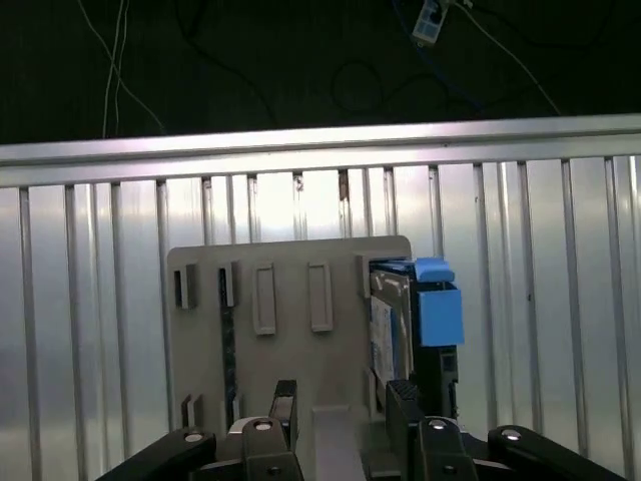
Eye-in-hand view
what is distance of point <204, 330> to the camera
33.6 cm
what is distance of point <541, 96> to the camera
120.1 cm
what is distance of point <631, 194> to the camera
35.4 cm
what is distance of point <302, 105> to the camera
119.4 cm
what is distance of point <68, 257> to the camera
34.4 cm
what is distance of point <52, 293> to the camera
34.2 cm
